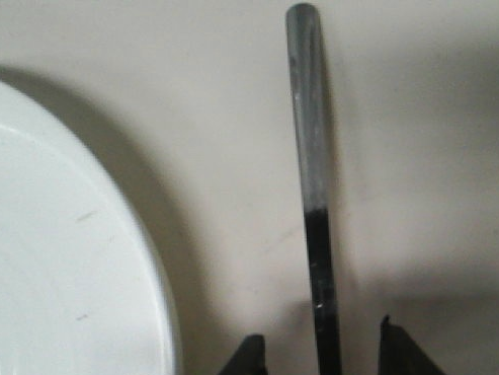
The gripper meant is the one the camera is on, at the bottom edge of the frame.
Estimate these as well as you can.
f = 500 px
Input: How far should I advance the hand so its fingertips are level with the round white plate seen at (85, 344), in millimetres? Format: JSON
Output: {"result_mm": 29}
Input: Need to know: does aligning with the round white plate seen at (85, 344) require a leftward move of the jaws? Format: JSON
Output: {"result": true}
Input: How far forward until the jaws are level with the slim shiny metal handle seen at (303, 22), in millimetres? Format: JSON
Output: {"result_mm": 54}
